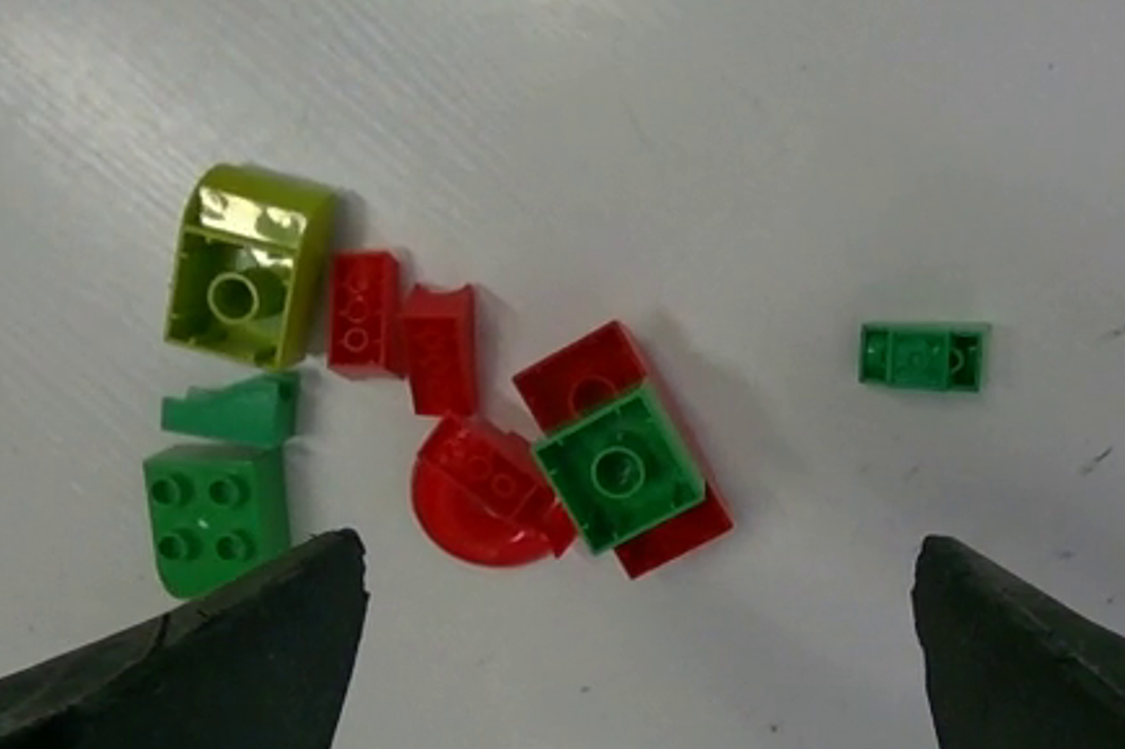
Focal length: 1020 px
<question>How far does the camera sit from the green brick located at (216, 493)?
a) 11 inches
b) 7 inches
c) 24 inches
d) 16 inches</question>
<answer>a</answer>
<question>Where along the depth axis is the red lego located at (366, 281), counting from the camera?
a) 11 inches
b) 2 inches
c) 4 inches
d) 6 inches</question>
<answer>a</answer>
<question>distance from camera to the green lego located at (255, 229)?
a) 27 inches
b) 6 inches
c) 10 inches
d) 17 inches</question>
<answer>c</answer>
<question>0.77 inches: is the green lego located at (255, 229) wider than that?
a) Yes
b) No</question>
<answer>a</answer>
